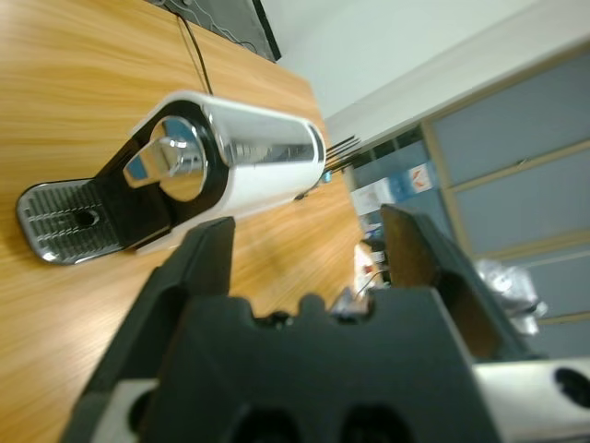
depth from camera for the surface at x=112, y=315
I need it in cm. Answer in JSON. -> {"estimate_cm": 30.3}
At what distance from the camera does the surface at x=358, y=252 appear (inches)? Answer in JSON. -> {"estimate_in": 38.6}
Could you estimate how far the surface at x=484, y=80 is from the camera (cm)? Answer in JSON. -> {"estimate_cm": 201.1}
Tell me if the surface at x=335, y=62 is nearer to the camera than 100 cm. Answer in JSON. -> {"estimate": false}
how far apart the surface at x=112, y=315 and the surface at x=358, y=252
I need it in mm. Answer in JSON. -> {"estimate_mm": 793}
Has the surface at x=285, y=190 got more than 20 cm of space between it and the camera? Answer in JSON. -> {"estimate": true}
